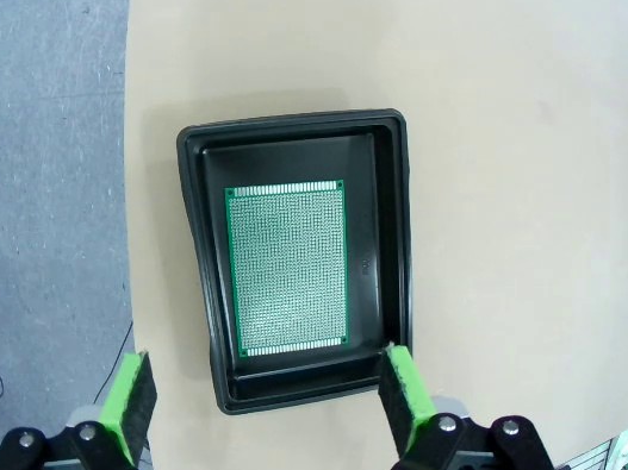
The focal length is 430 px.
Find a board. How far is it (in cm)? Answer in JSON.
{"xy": [286, 269], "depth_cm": 28.7}
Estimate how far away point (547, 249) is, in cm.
32.3
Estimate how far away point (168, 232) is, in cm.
27.5
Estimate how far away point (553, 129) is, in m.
0.306
